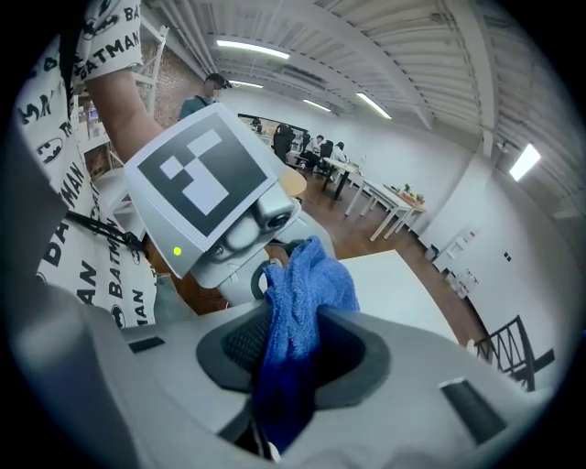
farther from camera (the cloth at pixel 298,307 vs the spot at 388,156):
The spot at 388,156.
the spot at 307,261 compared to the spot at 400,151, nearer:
The spot at 307,261.
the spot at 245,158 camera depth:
0.09 m.
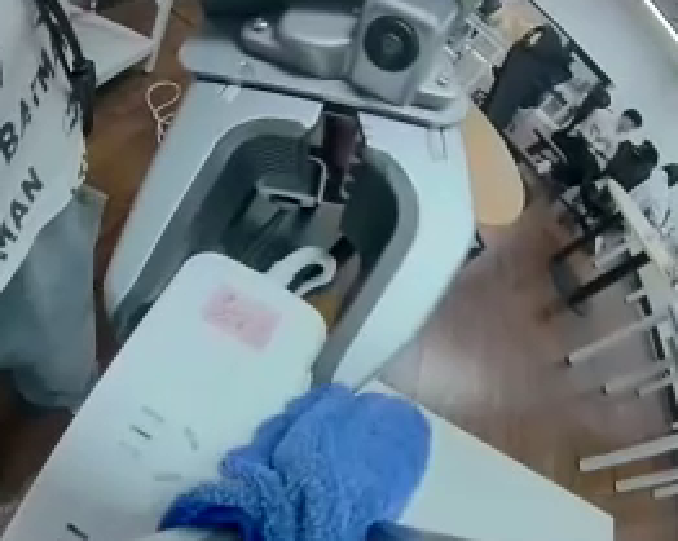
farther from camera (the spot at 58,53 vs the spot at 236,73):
The spot at 58,53.
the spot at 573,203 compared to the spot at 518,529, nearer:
The spot at 518,529.
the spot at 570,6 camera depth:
4.41 m.
